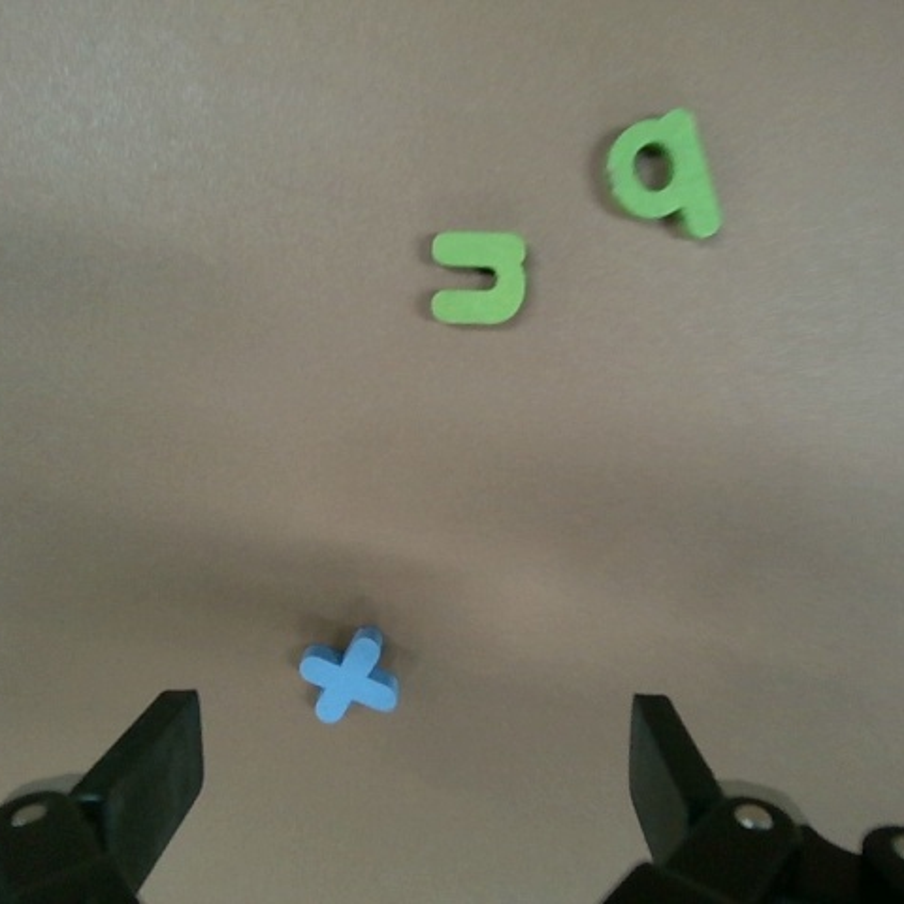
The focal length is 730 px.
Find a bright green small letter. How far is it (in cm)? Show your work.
Position in the image: (688, 196)
Opposite edges: (614, 194), (707, 169)
Size in the image = sqrt((707 - 614)**2 + (194 - 169)**2) = 96 px
Physical size ~ 2.4 cm
Distance from the camera = focal length * physical size / size in the image = 730 * 2.4 / 96 = 18.2 cm
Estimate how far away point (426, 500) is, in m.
0.207
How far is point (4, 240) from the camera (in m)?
0.188
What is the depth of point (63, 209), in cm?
18.7
